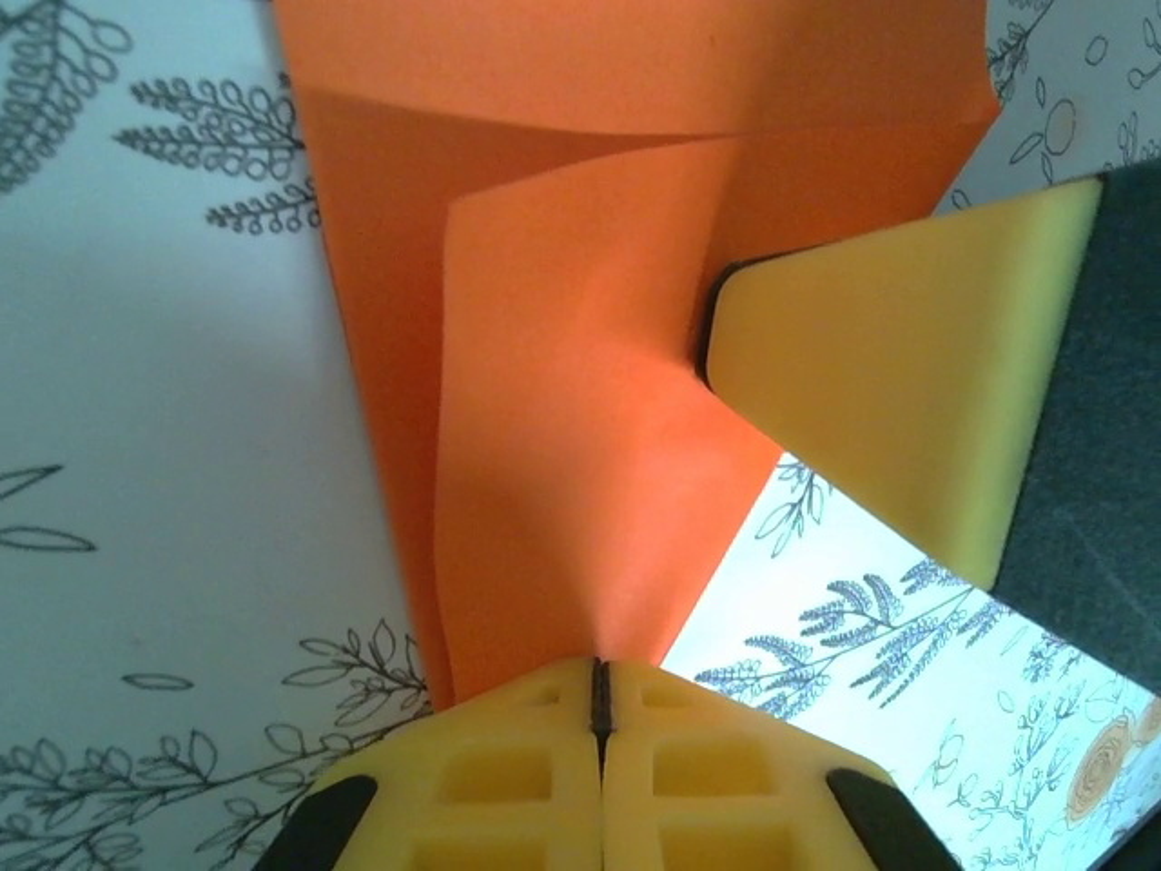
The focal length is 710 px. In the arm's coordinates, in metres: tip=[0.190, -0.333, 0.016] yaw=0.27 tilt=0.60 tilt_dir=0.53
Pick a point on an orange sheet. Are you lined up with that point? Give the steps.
Orange sheet: pixel (543, 363)
Going straight down, the gripper lands at: (589, 685)
Offset right in the picture ≈ -0.006 m
Offset up in the picture ≈ 0.045 m
Picture right, in the arm's axes = (cos(yaw), sin(yaw)) = (cos(0.27), sin(0.27)) = (0.964, 0.267)
Picture up, in the arm's axes = (-sin(yaw), cos(yaw)) = (-0.267, 0.964)
Move = offset right × picture right + offset up × picture up = -0.006 × (0.964, 0.267) + 0.045 × (-0.267, 0.964) = (-0.018, 0.042) m
Goal = tip + move = (0.190, -0.333) + (-0.018, 0.042) = (0.172, -0.291) m
Length of the move = √((-0.018)² + 0.042²) = 0.046 m
Lined up (within 0.02 m)? 0.046 ≥ 0.02, so no
